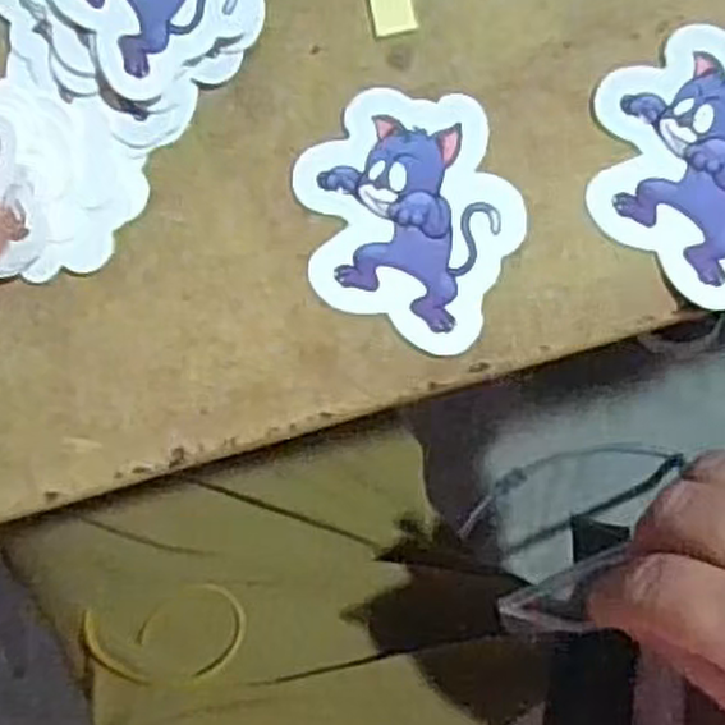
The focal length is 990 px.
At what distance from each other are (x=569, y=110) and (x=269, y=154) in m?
0.074

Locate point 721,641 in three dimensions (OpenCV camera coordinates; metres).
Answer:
(0.093, 0.072, 0.256)

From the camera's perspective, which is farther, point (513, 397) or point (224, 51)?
point (513, 397)

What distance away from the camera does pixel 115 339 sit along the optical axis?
252 mm

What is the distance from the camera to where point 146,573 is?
0.400m

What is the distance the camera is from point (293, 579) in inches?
16.12

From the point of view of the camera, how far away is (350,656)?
1.343ft

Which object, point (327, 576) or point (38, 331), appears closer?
point (38, 331)

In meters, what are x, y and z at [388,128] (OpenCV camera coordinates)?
(0.006, -0.057, 0.241)

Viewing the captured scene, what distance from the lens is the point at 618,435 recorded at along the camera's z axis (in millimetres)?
941

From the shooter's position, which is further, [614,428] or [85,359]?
[614,428]

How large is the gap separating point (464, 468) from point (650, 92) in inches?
29.26

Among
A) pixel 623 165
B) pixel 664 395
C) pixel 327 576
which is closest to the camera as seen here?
pixel 623 165

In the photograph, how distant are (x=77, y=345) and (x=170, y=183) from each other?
0.047 metres

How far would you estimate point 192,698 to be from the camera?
399mm

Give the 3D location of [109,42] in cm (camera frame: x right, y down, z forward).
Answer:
(-6.1, -7.8, 24.1)

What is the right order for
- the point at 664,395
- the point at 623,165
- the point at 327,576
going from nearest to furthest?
the point at 623,165 → the point at 327,576 → the point at 664,395

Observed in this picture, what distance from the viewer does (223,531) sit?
40.5 centimetres

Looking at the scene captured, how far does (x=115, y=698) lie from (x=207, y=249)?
229 mm

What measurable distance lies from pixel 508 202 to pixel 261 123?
64mm

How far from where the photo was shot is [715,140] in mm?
228

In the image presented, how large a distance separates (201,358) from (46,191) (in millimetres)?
56

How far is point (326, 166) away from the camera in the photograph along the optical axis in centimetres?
24.3
